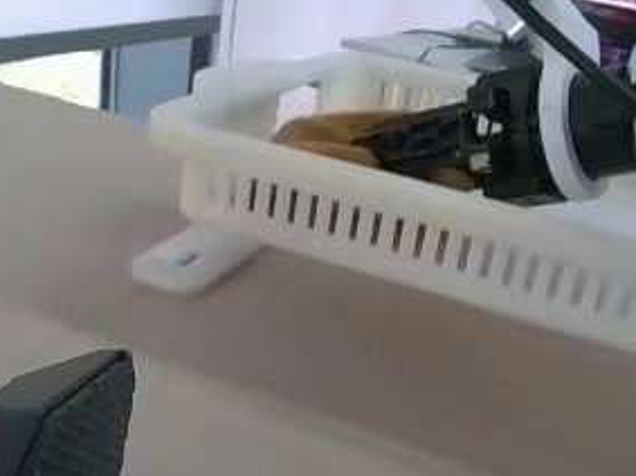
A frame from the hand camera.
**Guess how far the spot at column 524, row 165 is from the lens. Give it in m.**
0.381

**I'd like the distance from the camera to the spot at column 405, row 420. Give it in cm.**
36.9

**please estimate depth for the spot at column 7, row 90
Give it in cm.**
76.9

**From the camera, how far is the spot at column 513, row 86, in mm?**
377

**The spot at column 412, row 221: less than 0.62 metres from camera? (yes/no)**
Yes

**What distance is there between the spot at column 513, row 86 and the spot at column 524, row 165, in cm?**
3.3

